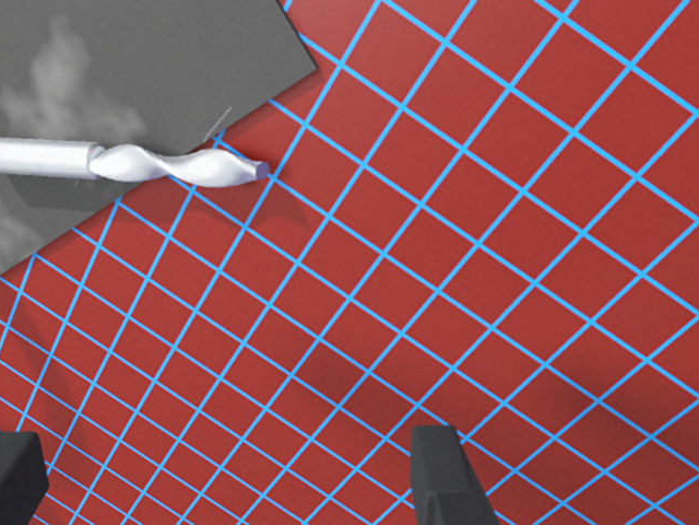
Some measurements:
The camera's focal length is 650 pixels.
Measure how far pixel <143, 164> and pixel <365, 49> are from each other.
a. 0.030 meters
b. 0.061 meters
b

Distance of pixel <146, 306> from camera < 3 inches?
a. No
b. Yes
a

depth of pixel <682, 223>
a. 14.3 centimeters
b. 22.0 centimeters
a

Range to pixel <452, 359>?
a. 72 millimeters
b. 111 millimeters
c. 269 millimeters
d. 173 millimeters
d

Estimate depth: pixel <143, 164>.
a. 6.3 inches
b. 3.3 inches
a

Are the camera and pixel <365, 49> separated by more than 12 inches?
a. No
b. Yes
a

